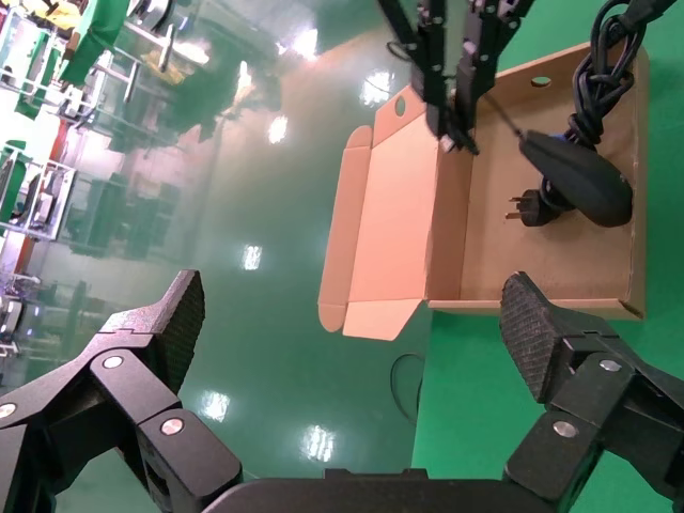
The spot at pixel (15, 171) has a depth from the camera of 4.35 m.
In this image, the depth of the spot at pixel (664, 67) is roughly 0.41 m.
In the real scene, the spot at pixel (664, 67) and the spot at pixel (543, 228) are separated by 0.17 m, point to point.
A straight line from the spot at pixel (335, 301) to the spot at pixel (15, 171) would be 4.95 m long.
